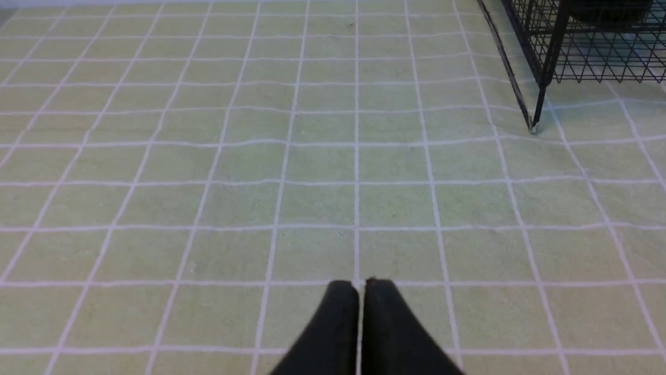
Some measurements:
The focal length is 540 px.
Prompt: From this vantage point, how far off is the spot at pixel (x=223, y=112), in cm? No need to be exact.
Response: It's 40 cm away.

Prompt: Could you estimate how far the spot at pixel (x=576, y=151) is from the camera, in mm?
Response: It's roughly 357 mm from the lens.

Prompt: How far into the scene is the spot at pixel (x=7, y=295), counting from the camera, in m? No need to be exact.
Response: It's about 0.28 m away.

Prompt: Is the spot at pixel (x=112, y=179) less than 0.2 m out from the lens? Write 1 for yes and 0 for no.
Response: 0

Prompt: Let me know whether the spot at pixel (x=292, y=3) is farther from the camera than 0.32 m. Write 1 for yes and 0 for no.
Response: 1

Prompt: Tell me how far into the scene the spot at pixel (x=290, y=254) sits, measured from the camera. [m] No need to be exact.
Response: I'd estimate 0.30 m.

